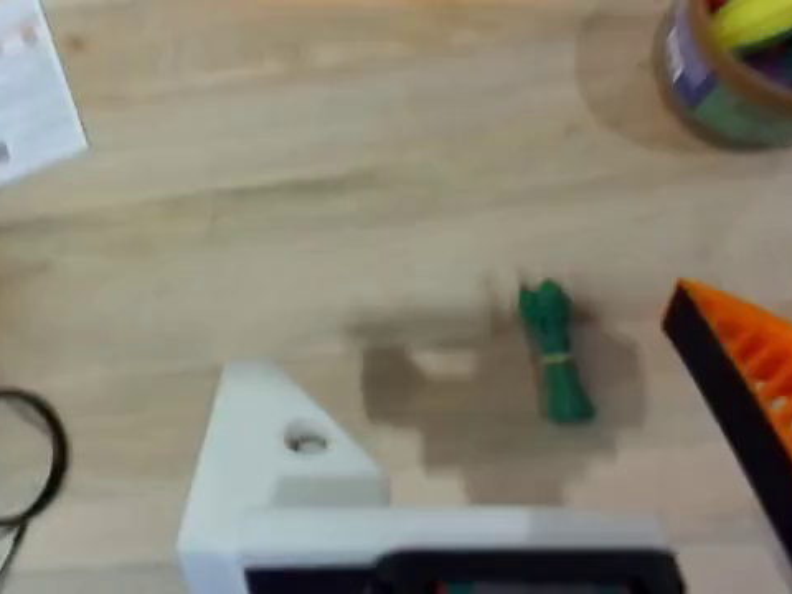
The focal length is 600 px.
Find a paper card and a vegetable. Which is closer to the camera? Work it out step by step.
Paper card: pixel (14, 89), depth ~ 55.0 cm
Vegetable: pixel (555, 350), depth ~ 42.8 cm
Comparison: 42.8 < 55.0
Answer: vegetable
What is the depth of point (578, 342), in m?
0.43
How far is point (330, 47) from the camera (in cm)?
50.5
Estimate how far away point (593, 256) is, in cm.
44.1
